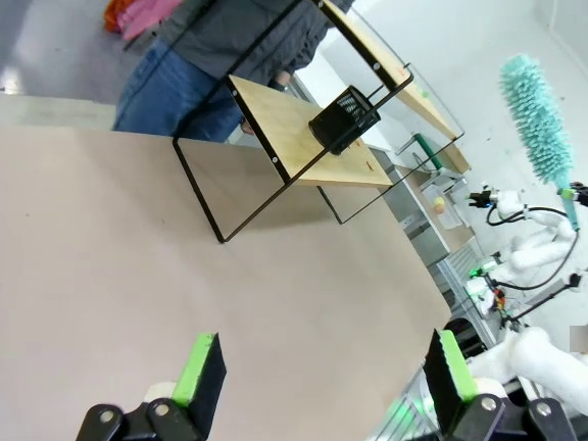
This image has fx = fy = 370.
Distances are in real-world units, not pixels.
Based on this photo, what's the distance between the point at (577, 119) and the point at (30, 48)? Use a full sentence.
The vector from the point at (577, 119) to the point at (30, 48) has a length of 439.0 centimeters.
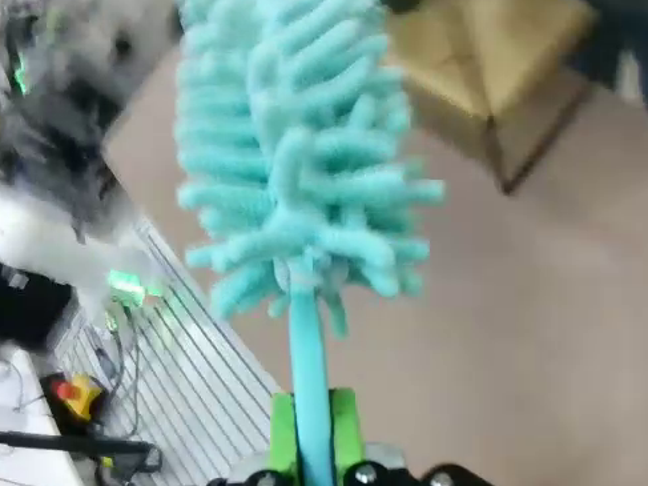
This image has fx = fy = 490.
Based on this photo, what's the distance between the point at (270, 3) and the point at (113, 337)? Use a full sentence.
The vector from the point at (270, 3) to the point at (113, 337) has a length of 109.7 centimeters.
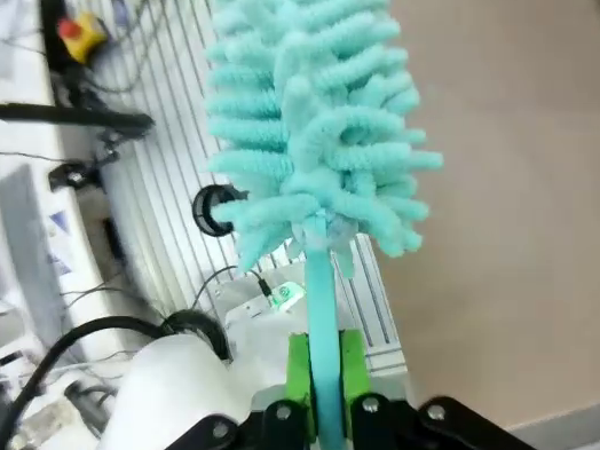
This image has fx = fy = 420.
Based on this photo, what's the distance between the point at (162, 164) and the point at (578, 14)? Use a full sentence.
The vector from the point at (162, 164) to the point at (578, 14) has a length of 70.0 centimeters.
